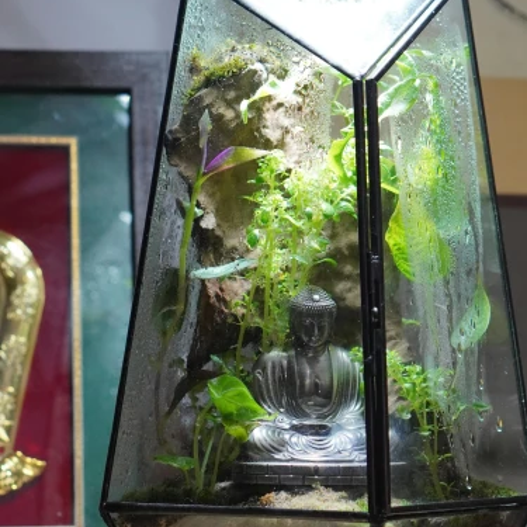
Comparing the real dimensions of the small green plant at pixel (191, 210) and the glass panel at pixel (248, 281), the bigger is the glass panel.
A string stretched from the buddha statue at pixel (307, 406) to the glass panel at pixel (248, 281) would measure 53 millimeters.
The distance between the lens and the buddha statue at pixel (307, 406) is 904 millimeters.
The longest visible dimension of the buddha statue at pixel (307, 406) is 74 millimeters.
